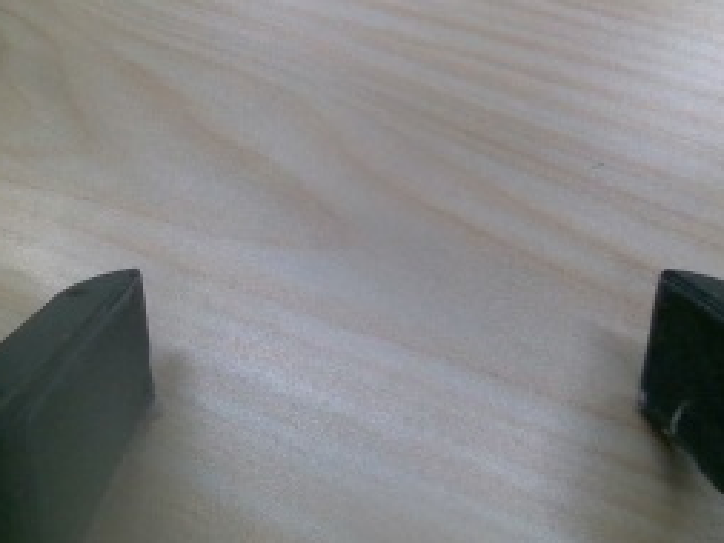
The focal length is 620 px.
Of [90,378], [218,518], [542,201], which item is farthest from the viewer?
[542,201]

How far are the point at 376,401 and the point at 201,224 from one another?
0.047 m

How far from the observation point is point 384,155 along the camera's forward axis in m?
0.126

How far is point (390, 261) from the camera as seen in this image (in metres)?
0.115

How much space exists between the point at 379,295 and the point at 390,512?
0.037 m

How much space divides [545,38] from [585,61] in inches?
0.42

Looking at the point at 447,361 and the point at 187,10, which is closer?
the point at 447,361

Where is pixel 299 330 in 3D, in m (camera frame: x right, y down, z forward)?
(-0.011, 0.010, 0.108)

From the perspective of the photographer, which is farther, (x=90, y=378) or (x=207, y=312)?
(x=207, y=312)

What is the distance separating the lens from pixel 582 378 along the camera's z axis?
0.105 m

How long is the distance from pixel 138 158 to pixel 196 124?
14 millimetres

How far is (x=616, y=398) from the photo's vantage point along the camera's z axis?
0.104 metres

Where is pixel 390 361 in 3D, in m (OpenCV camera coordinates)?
(0.005, 0.015, 0.106)

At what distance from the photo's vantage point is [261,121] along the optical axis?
130mm

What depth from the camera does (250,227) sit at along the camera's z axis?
0.385 feet

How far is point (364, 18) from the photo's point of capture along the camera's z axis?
0.145 m

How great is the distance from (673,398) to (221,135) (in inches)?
3.72

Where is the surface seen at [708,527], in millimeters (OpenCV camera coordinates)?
(52, 39, 95)

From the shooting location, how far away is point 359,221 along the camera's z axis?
119 mm

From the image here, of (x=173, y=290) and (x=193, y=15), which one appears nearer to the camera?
(x=173, y=290)

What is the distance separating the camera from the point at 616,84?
137mm

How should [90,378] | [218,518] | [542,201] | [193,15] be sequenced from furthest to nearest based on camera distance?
[193,15] → [542,201] → [218,518] → [90,378]

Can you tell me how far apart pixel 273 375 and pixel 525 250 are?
52mm
